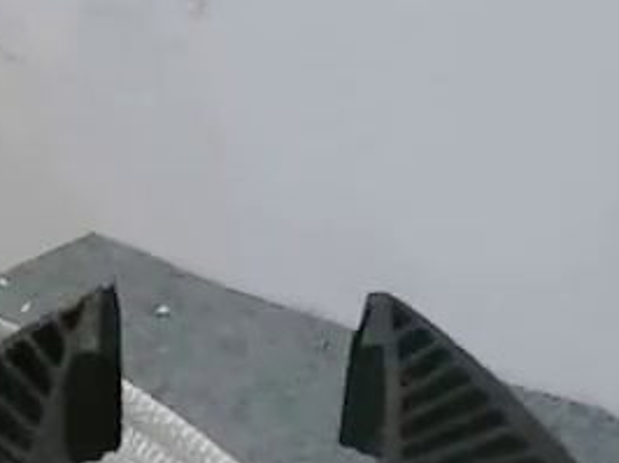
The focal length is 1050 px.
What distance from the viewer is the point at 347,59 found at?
0.525 metres

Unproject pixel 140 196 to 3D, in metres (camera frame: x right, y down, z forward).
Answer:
(-0.107, -0.022, 0.661)

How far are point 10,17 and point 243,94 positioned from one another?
0.217 metres

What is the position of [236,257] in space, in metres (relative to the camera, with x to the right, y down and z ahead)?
(-0.043, 0.015, 0.620)

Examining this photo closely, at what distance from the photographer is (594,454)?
46.3 centimetres

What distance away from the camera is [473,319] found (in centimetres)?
52.5

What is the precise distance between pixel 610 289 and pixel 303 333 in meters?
0.165

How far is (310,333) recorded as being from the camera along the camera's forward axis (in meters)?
0.566

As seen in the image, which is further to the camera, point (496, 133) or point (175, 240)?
point (175, 240)

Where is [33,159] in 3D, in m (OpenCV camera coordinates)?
(-0.194, -0.050, 0.725)

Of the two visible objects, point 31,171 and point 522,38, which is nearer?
point 522,38

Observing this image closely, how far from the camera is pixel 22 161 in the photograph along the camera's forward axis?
28.93 inches

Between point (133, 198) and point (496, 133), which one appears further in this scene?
point (133, 198)

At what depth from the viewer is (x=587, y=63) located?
447mm

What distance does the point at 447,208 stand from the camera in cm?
51.4

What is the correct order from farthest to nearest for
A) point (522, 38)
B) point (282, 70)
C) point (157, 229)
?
point (157, 229) → point (282, 70) → point (522, 38)

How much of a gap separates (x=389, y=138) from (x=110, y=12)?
0.211 meters

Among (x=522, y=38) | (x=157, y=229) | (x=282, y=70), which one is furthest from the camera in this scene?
(x=157, y=229)

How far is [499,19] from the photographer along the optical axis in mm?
466

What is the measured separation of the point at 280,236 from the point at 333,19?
5.21 inches

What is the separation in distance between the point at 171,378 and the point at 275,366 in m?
0.053

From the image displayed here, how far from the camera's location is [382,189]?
536 mm

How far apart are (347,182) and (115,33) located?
188mm
